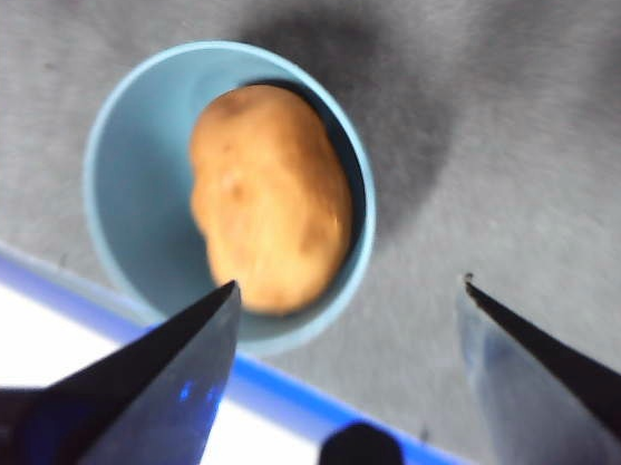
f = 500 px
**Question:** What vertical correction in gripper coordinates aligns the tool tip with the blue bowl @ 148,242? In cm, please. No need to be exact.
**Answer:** down by 3 centimeters

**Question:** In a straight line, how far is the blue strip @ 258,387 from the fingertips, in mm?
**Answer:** 176 millimeters

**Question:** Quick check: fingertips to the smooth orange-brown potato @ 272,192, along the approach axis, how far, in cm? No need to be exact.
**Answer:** 6 centimeters

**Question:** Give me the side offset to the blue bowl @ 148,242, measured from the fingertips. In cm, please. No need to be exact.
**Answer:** left by 9 centimeters

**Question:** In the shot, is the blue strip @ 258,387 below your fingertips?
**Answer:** yes

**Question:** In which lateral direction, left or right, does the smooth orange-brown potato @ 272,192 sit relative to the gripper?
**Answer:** left

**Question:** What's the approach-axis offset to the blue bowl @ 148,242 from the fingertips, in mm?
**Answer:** 90 millimeters

